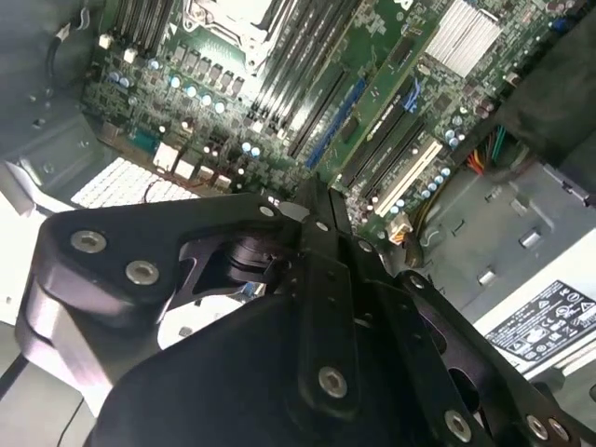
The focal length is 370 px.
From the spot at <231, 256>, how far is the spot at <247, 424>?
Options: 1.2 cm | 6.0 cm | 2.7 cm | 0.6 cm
6.0 cm
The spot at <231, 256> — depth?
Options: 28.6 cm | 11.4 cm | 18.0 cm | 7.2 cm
11.4 cm
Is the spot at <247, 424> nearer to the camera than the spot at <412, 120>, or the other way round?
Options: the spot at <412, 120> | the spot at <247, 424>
the spot at <247, 424>
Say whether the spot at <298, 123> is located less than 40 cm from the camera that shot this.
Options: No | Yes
Yes
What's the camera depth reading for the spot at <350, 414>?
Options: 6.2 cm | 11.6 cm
6.2 cm
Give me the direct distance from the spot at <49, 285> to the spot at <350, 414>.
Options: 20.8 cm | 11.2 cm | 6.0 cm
6.0 cm
